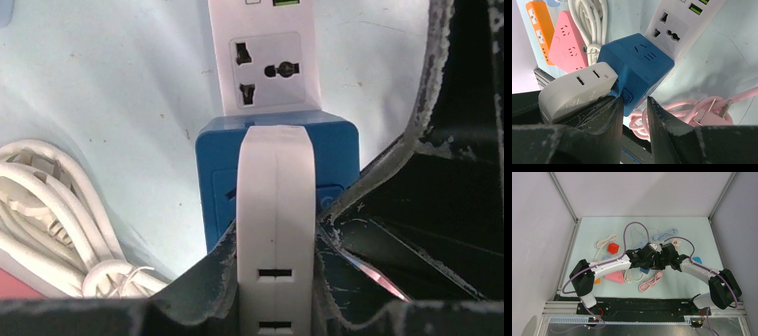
the blue cube located at (218, 166) L/R: Left
fingertip plane to the blue cube located at (218, 166): 1.5 cm
